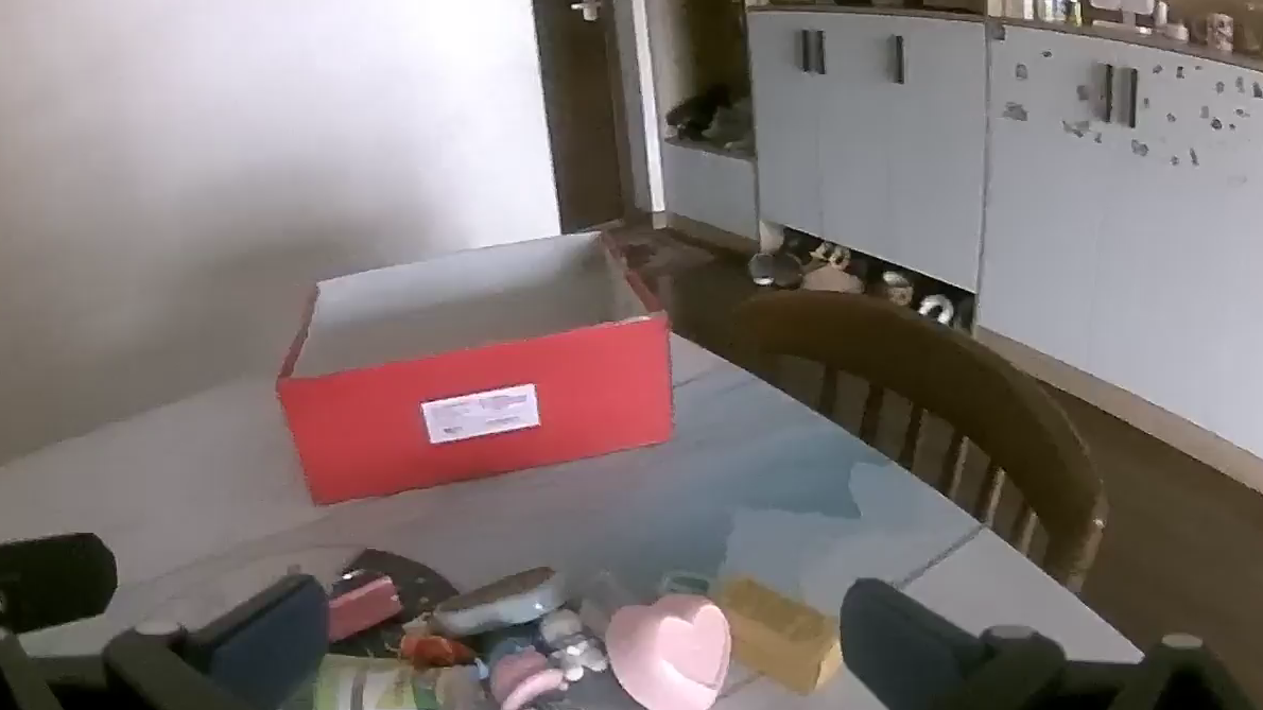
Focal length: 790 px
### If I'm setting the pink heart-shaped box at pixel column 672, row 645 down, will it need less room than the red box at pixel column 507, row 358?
Yes

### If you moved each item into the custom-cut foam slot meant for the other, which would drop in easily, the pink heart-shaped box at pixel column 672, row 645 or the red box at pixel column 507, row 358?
The pink heart-shaped box

